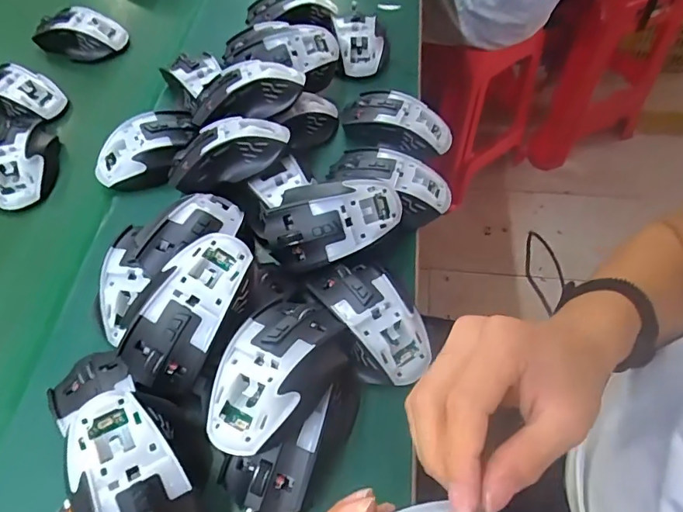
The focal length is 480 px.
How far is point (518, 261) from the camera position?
52.28 inches

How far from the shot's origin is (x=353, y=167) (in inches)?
17.90

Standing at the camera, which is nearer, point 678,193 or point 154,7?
point 154,7

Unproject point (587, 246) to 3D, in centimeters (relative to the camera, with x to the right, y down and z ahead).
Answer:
(72.6, -2.9, 142.2)

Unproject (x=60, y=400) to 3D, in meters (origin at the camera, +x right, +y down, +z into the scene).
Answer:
(-0.199, 0.103, 0.341)

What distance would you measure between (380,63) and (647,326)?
414mm

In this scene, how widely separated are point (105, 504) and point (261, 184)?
0.884ft

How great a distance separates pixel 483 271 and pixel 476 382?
114.8 cm

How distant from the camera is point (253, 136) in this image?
42.5 cm

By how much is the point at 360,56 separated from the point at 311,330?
38.5cm

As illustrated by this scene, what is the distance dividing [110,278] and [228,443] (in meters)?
0.176

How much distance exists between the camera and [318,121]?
0.506 meters

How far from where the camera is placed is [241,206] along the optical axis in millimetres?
452

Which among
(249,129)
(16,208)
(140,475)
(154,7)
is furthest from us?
(154,7)

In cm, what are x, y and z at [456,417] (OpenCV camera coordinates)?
(5.2, 7.3, 21.7)

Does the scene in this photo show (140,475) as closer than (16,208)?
Yes

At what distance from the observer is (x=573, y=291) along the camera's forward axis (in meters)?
0.358

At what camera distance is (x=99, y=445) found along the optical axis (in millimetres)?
297

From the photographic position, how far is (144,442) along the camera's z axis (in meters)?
0.295

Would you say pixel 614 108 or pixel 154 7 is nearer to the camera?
pixel 154 7

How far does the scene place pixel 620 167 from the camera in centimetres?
156.9

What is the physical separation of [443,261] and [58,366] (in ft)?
3.448

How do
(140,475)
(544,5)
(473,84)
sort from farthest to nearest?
(473,84) > (544,5) > (140,475)
